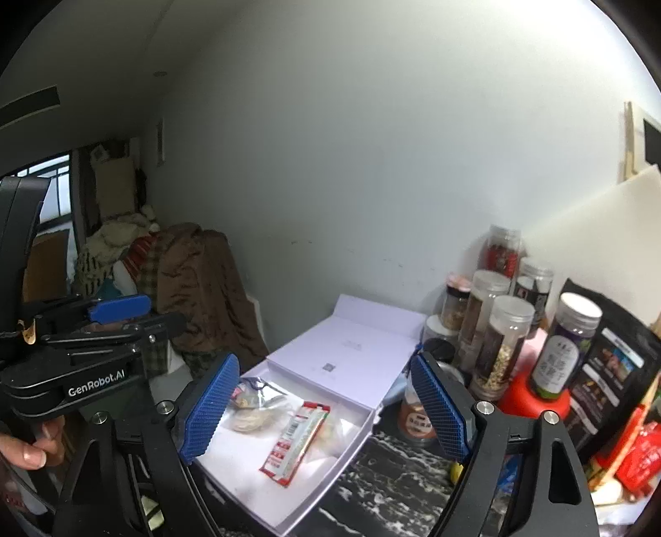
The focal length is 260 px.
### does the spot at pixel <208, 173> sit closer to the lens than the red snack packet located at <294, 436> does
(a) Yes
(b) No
(b)

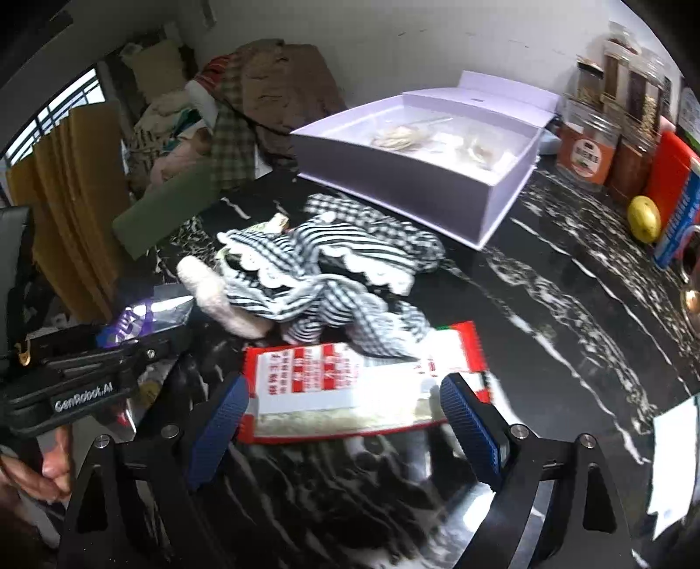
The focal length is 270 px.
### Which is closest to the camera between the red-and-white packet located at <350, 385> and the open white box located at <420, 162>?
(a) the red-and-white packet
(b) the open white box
(a)

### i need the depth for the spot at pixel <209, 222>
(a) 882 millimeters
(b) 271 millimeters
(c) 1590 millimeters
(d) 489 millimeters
(b)

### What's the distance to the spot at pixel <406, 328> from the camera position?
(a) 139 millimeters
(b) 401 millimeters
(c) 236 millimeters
(a)

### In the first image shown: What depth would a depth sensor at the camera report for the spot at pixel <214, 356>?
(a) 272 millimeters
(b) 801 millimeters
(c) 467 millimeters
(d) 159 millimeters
(b)

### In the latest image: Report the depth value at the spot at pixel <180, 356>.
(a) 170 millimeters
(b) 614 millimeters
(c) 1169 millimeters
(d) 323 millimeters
(a)

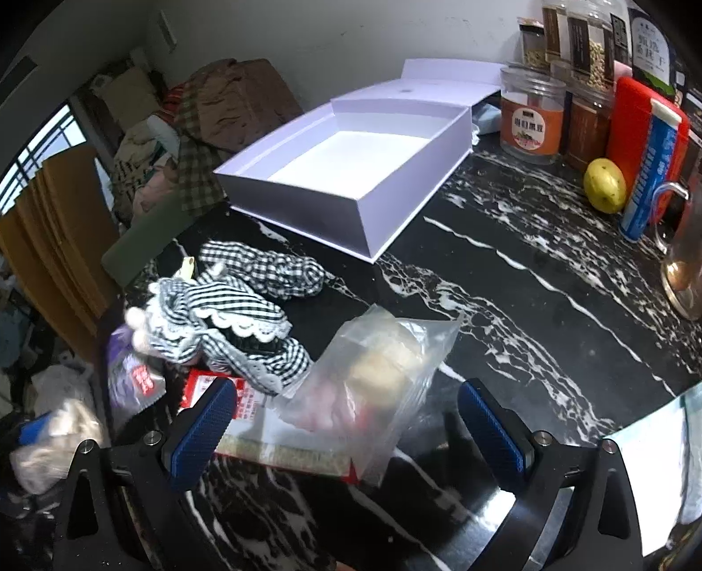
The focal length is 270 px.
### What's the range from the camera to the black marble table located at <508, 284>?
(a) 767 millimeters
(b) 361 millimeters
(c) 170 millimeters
(c)

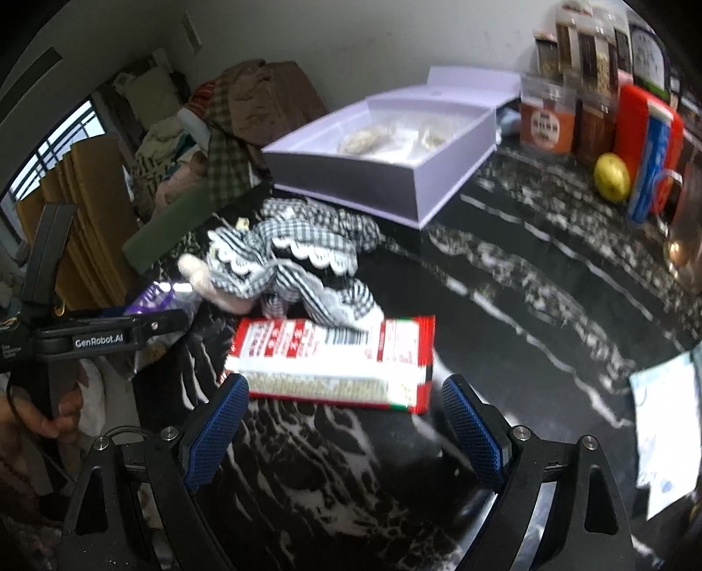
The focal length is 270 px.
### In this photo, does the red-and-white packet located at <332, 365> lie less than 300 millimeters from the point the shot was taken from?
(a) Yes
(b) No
(a)

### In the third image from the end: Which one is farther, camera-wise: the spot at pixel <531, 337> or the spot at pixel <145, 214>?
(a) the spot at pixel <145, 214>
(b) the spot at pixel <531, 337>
(a)

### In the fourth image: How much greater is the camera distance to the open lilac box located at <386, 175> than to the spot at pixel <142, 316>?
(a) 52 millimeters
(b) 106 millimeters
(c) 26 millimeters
(a)

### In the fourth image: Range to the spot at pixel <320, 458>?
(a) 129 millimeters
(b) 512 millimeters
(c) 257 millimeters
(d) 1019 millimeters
(a)

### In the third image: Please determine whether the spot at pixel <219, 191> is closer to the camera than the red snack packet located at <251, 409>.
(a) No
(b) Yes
(a)

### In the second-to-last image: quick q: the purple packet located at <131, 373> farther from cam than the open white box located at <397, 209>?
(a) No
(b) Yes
(a)

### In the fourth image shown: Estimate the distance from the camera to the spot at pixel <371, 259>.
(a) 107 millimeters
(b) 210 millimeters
(b)

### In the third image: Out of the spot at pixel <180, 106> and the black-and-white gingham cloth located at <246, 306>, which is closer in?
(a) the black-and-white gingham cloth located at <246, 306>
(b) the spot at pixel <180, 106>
(a)

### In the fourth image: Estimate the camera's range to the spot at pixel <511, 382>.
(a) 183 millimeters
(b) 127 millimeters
(b)

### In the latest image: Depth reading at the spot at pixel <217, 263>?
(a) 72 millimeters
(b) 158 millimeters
(b)

